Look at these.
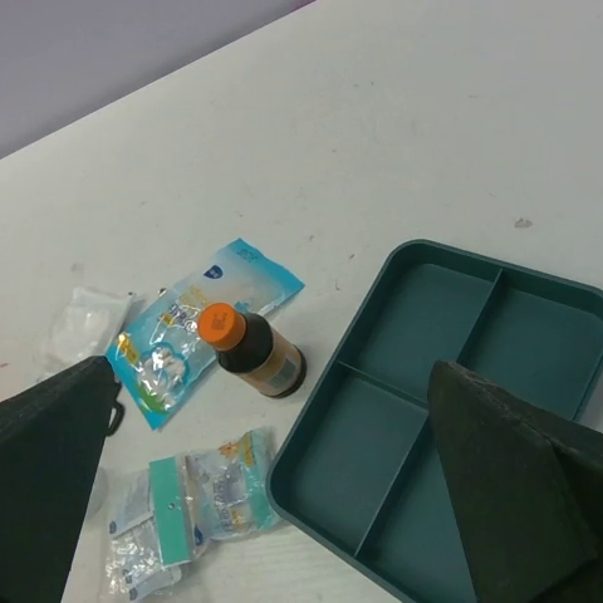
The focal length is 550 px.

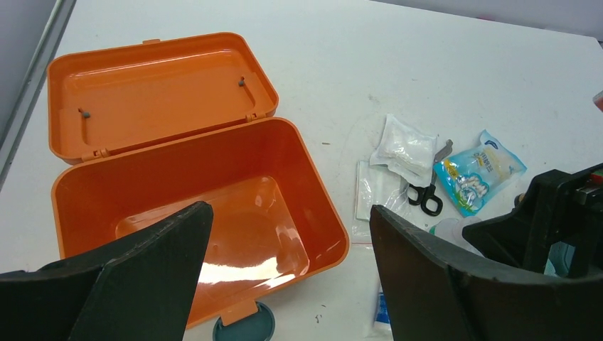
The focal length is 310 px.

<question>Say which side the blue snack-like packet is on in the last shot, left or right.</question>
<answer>Right.</answer>
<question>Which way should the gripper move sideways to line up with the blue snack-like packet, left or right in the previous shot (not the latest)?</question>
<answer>Left.</answer>
